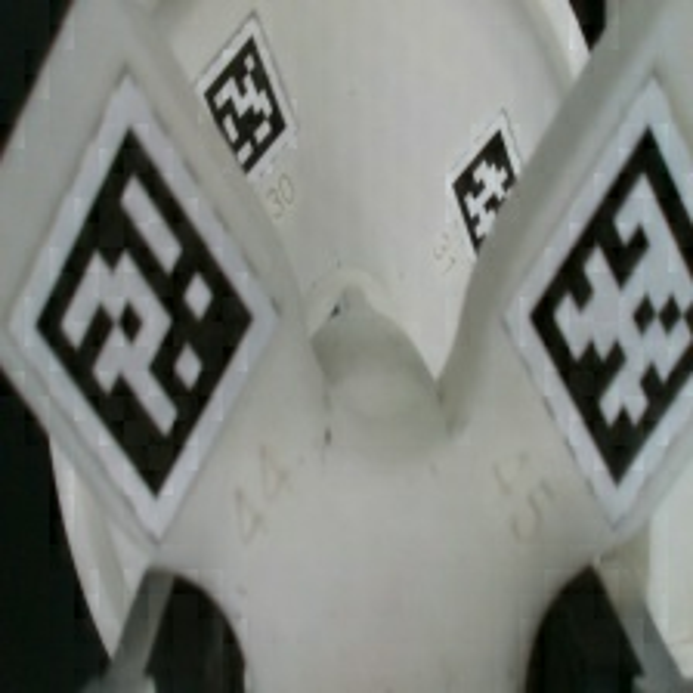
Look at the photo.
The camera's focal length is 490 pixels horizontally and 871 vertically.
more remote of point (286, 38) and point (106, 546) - point (106, 546)
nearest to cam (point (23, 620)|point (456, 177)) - point (456, 177)
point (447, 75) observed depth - 14 centimetres
